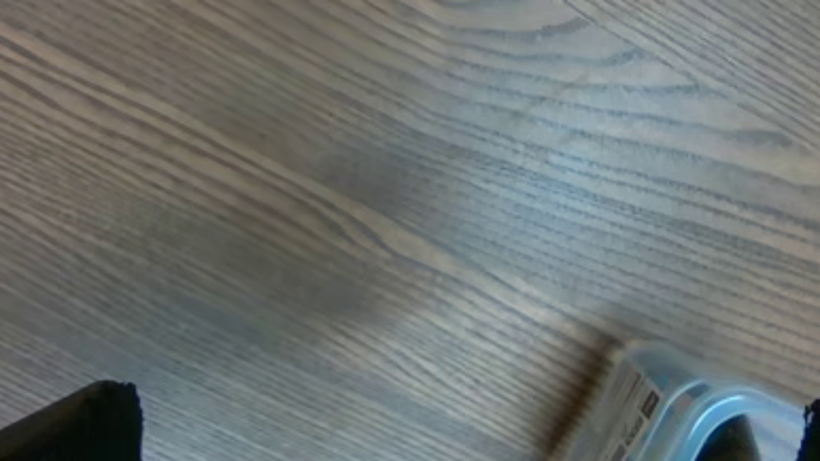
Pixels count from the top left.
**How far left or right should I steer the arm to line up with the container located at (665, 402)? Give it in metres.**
Looks like 0.073 metres right.

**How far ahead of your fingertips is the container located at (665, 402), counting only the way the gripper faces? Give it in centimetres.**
12.0 centimetres in the pointing direction.

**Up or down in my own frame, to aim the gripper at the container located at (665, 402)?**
It's down in the gripper's frame.

